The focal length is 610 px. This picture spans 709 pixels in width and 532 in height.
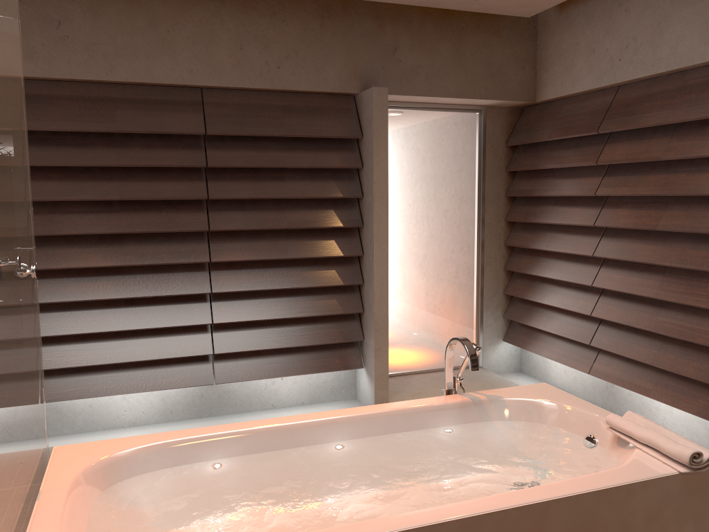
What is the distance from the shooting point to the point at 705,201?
3158mm

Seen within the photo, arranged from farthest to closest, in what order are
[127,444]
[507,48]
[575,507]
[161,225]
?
[507,48]
[161,225]
[127,444]
[575,507]

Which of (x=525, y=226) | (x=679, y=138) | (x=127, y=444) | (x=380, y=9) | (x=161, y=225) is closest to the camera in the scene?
(x=127, y=444)

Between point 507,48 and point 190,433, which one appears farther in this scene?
point 507,48

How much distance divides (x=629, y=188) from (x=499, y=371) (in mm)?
1894

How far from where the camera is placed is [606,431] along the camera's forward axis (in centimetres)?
227

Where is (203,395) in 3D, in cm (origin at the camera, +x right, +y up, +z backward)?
(-97, -83, -394)

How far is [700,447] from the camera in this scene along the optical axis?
1.91 metres

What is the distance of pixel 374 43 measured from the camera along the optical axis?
3.98 meters

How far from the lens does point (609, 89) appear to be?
3846 mm

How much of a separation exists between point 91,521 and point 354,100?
3007 millimetres

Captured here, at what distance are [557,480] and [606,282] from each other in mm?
2061

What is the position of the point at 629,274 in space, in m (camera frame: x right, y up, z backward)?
(1.62, -0.05, -3.63)

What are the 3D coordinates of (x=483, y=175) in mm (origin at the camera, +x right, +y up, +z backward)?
(975, 682, -4635)

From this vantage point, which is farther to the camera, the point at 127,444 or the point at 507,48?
the point at 507,48

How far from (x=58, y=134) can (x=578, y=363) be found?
347cm

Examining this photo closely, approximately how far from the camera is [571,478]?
201 centimetres

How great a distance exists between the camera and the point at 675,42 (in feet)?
10.8

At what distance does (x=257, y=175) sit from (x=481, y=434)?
2169mm

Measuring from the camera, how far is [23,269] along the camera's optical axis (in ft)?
5.84

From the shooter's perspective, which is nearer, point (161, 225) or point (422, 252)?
point (161, 225)

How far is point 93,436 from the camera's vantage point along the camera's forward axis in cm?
367

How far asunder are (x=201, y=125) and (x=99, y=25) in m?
0.76
